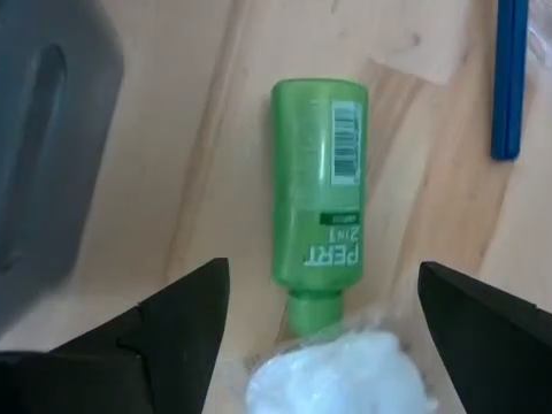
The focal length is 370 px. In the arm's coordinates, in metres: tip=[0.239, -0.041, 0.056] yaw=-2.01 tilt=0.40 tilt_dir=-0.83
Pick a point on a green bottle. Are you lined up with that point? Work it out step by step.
Green bottle: pixel (316, 197)
Where the gripper would land: (307, 263)
Gap right in the picture ≈ 0.004 m
Gap up in the picture ≈ 0.025 m
Picture right, in the arm's axes = (cos(yaw), sin(yaw)) = (cos(-2.01), sin(-2.01)) = (-0.425, -0.905)
Picture up, in the arm's axes = (-sin(yaw), cos(yaw)) = (0.905, -0.425)
Move = gap right × picture right + gap up × picture up = 0.004 × (-0.425, -0.905) + 0.025 × (0.905, -0.425) = (0.021, -0.014) m
Target = tip + move = (0.239, -0.041) + (0.021, -0.014) = (0.260, -0.055) m
Distance to move = √(0.021² + (-0.014)²) = 0.025 m
Lined up (within 0.02 m)? 0.025 ≥ 0.02, so no
